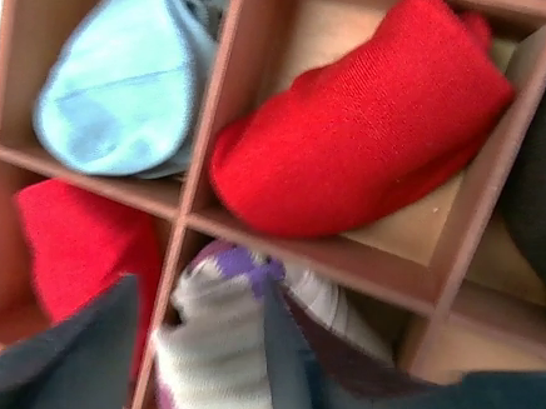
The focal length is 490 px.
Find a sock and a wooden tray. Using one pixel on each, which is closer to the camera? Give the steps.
Sock: at (372, 129), depth ≈ 13.4 cm
Wooden tray: at (274, 16), depth ≈ 16.2 cm
Compare the depths: 13.4 < 16.2
Closer to the camera: sock
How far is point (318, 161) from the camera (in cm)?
14.2
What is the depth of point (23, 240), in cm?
21.0
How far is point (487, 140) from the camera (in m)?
0.142
